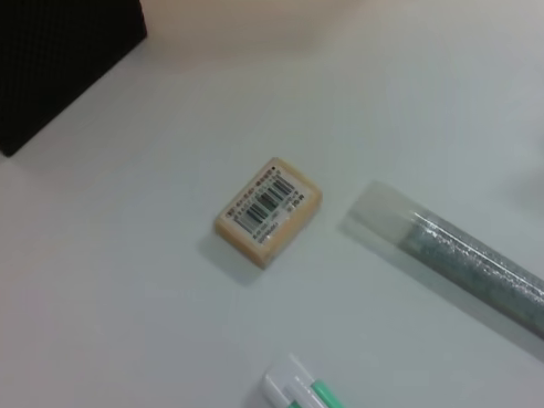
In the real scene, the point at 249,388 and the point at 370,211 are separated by 75 mm, point to point.
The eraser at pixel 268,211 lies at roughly 225 mm from the camera.
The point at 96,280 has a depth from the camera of 227 mm.
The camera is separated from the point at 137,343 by 219 mm.
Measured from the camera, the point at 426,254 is 227 mm away.
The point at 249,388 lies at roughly 215 mm from the camera.
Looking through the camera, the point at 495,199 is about 245 mm away.
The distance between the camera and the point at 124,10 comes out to 242 mm.
